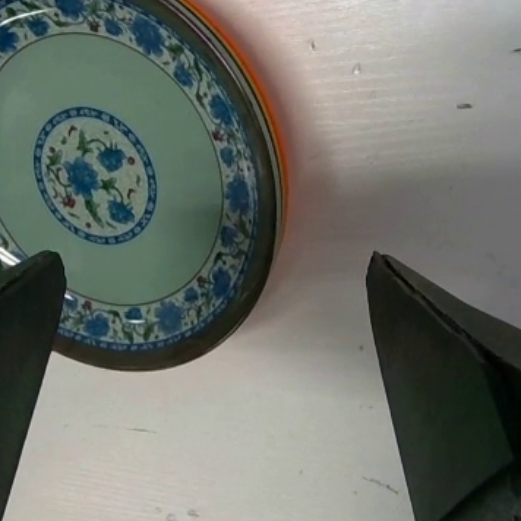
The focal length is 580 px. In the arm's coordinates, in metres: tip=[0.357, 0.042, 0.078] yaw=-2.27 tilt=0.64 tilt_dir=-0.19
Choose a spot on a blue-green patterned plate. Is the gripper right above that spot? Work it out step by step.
Blue-green patterned plate: pixel (87, 129)
Going straight down, the gripper lands at: (263, 215)
Gap right in the picture: about -0.070 m
Gap up in the picture: about 0.021 m
Picture right, in the arm's axes = (cos(yaw), sin(yaw)) = (cos(-2.27), sin(-2.27)) = (-0.644, -0.765)
Picture up, in the arm's axes = (-sin(yaw), cos(yaw)) = (0.765, -0.644)
Move = gap right * picture right + gap up * picture up = -0.070 * (-0.644, -0.765) + 0.021 * (0.765, -0.644) = (0.061, 0.040) m
Target = tip + move = (0.357, 0.042) + (0.061, 0.040) = (0.418, 0.082) m
Distance to move = sqrt(0.061^2 + 0.040^2) = 0.073 m
Lined up (within 0.02 m)? 0.073 >= 0.02, so no
